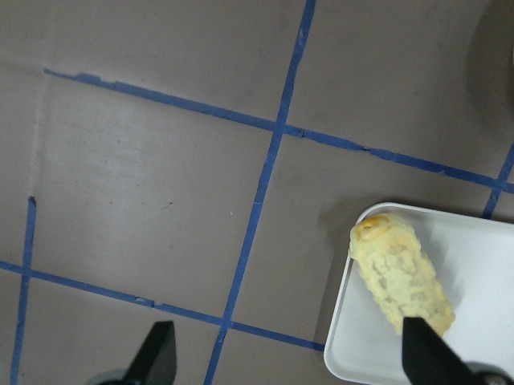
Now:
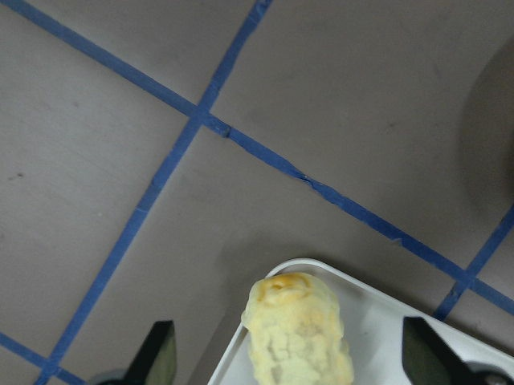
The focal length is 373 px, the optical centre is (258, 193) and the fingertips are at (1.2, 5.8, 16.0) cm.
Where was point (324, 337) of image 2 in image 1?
[408, 251]
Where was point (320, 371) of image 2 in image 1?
[411, 274]
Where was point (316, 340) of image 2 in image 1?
[403, 254]
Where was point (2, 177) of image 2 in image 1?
[161, 208]
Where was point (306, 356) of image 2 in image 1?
[399, 266]
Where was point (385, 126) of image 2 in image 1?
[412, 95]
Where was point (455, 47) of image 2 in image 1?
[448, 25]
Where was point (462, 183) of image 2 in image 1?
[479, 118]
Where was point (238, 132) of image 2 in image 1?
[309, 131]
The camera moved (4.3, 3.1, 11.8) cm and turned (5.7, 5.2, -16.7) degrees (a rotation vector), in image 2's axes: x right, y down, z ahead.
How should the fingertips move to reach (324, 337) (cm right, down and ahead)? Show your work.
Match in image 1: (408, 251)
Lens distortion: small
Corrected for the turn = (408, 251) rotated by (-5.7, -5.2, 16.7) degrees = (346, 323)
Parallax in x = 346 - 324 = 22 px
Pixels from centre = 346 - 258 = 88 px
Depth = (focal length · move right - pixels from centre · move ahead) / parallax = (373 · 4.3 - 88 · 11.8) / 22 = (1603.9 - 1038.4) / 22 = 565.5 / 22 = 25.7 cm
Right of the camera = (x - centre x) · depth / focal length = (324 - 258) · 25.7 / 373 = 4.5 cm
Down from the camera = (y - centre y) · depth / focal length = (337 - 193) · 25.7 / 373 = 9.9 cm
Offset = (right, down, depth) - fingertips = (4.5, 9.9, 25.7) - (1.2, 5.8, 16.0) = (3.3, 4.1, 9.7) cm
Would closing now pinch that exact spot? no
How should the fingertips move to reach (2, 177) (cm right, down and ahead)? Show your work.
Match in image 1: (161, 208)
Lens distortion: small
Corrected for the turn = (161, 208) rotated by (-5.7, -5.2, 16.7) degrees = (118, 211)
Parallax in x = 118 - 2 = 116 px
Pixels from centre = 118 - 258 = -140 px
Depth = (focal length · move right - pixels from centre · move ahead) / parallax = (373 · 4.3 - (-140) · 11.8) / 116 = (1603.9 - (-1652)) / 116 = 3255.9 / 116 = 28.1 cm
Right of the camera = (x - centre x) · depth / focal length = (2 - 258) · 28.1 / 373 = -19.3 cm
Down from the camera = (y - centre y) · depth / focal length = (177 - 193) · 28.1 / 373 = -1.2 cm
Offset = (right, down, depth) - fingertips = (-19.3, -1.2, 28.1) - (1.2, 5.8, 16.0) = (-20.5, -7.0, 12.1) cm
Would closing now pinch that exact spot? no
